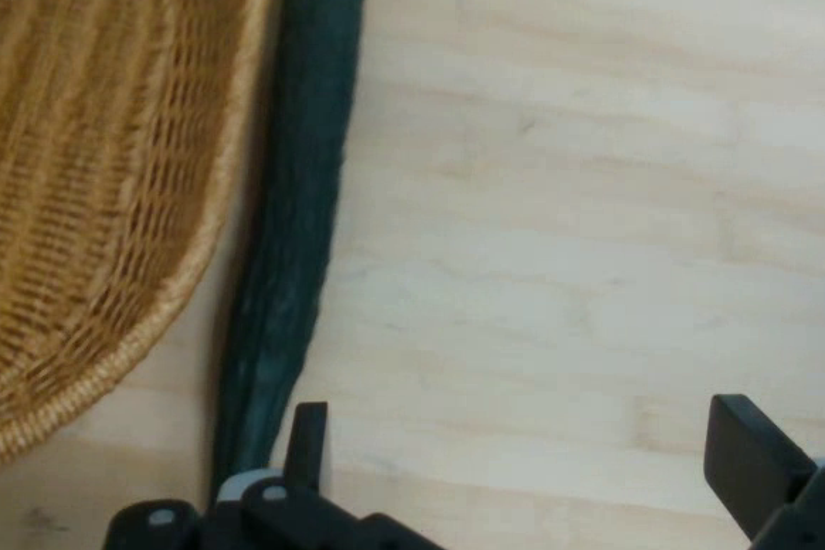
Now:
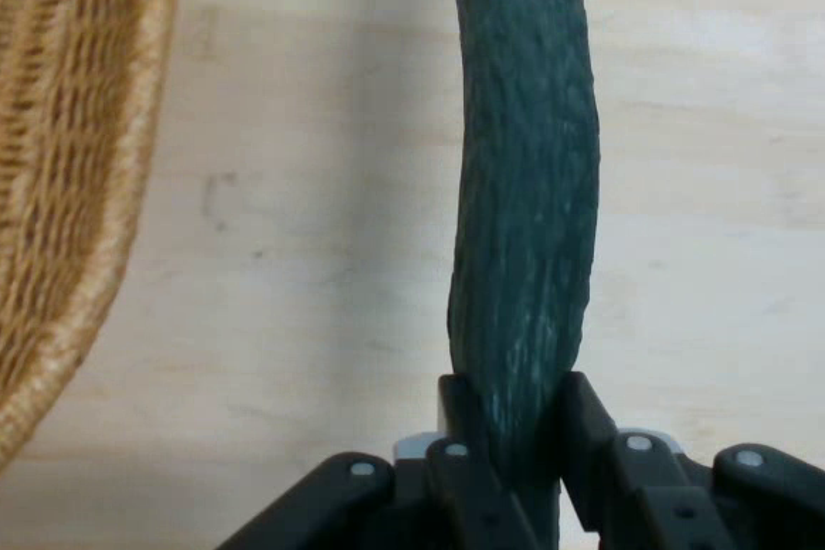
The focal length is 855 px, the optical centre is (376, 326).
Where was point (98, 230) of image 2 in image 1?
[199, 219]
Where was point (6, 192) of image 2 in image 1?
[116, 190]
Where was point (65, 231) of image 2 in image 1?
[161, 222]
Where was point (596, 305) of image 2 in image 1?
[559, 309]
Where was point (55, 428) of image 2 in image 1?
[142, 369]
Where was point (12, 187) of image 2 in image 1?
[121, 188]
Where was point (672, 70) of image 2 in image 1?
[635, 132]
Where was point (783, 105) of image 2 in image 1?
[722, 165]
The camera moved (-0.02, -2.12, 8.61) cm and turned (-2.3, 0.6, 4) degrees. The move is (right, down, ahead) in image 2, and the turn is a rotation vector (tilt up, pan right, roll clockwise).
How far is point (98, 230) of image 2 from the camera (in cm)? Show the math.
Same point in image 1: (199, 219)
Lens distortion: small
Without the rotation = (199, 219) rotated by (2.3, -0.6, -4) degrees = (180, 197)
Parallax in x = 180 - 98 = 82 px
Pixels from centre = 180 - 376 = -196 px
Depth = (focal length * move right - pixels from centre * move ahead) / parallax = (855 * (-0.02) - (-196) * 8.61) / 82 = (-17.1 - (-1687.56)) / 82 = 1670.46 / 82 = 20.4 cm
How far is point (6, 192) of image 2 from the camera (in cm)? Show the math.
Same point in image 1: (116, 190)
Lens distortion: small
Without the rotation = (116, 190) rotated by (2.3, -0.6, -4) degrees = (94, 173)
Parallax in x = 94 - 6 = 88 px
Pixels from centre = 94 - 376 = -282 px
Depth = (focal length * move right - pixels from centre * move ahead) / parallax = (855 * (-0.02) - (-282) * 8.61) / 88 = (-17.1 - (-2428.02)) / 88 = 2410.92 / 88 = 27.4 cm
